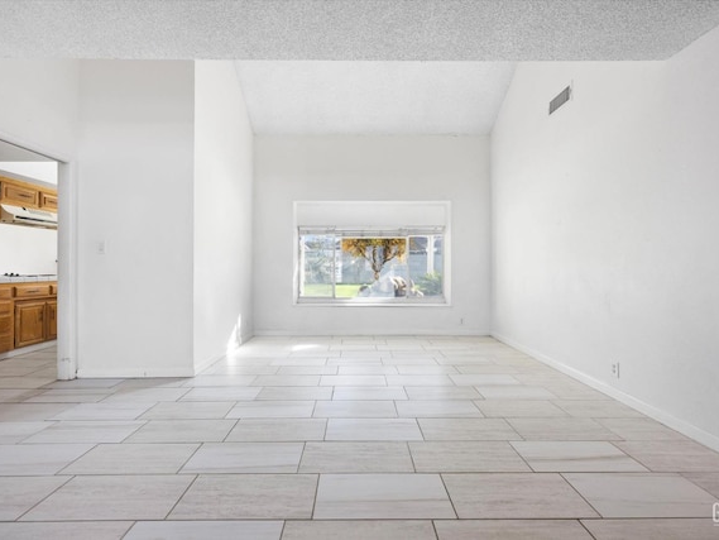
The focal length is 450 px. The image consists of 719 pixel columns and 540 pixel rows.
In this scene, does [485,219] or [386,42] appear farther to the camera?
[485,219]

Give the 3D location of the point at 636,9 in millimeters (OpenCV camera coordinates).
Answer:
(1395, -1312, 2295)

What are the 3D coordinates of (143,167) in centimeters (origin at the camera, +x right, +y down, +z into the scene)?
(-194, -92, 406)

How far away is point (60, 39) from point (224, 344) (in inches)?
132

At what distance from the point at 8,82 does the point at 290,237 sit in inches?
152

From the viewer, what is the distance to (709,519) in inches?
69.7

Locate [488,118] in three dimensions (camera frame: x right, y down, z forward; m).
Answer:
(1.85, -2.17, 6.52)

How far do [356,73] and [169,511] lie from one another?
542 cm

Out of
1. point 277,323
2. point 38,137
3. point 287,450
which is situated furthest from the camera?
point 277,323

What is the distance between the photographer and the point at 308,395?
3510 mm

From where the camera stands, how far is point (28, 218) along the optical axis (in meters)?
5.79

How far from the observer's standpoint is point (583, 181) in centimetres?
393

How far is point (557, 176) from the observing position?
444 cm

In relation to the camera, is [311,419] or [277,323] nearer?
[311,419]

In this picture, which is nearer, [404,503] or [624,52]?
[404,503]

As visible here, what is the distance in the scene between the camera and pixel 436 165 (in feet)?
22.4

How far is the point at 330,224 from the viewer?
23.0 ft

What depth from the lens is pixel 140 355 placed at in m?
4.09

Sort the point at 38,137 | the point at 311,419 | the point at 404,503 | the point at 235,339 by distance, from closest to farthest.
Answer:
the point at 404,503, the point at 311,419, the point at 38,137, the point at 235,339

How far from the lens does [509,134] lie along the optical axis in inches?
233

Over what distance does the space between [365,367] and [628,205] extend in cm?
268

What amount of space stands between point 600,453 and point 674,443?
1.67ft

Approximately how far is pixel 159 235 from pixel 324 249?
10.9ft
